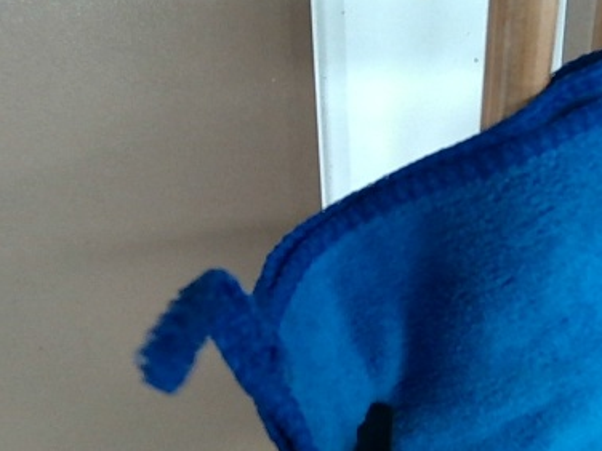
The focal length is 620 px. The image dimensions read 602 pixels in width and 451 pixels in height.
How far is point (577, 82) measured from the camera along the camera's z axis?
129mm

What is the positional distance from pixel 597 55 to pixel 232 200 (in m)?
0.178

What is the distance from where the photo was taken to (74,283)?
289 mm

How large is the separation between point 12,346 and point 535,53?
10.30 inches

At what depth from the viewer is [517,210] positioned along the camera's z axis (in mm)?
129

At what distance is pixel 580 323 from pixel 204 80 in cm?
18.1

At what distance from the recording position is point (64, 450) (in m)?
0.318

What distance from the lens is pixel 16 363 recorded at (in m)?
0.300

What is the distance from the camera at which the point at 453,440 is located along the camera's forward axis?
0.480 ft

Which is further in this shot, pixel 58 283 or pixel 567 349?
pixel 58 283

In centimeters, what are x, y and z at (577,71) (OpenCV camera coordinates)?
(6.1, -3.5, 13.1)

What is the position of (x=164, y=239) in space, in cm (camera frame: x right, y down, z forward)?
(-5.9, 0.6, 28.4)

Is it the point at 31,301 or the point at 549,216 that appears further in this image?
the point at 31,301

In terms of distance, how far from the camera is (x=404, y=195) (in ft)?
0.427

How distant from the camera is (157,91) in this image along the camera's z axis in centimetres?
26.3

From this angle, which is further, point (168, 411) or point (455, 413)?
point (168, 411)

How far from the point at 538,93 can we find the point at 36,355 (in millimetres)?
256

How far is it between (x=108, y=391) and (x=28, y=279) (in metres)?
0.065

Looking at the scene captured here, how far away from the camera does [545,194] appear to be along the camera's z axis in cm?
12.9

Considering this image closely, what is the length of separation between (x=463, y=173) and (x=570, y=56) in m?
0.176

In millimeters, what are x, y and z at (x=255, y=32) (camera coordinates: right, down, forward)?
(-18, -78, 256)

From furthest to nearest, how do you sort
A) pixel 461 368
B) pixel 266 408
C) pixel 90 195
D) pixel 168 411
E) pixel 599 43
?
pixel 168 411 → pixel 90 195 → pixel 599 43 → pixel 461 368 → pixel 266 408

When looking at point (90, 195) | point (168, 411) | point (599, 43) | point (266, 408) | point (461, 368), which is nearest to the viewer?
point (266, 408)
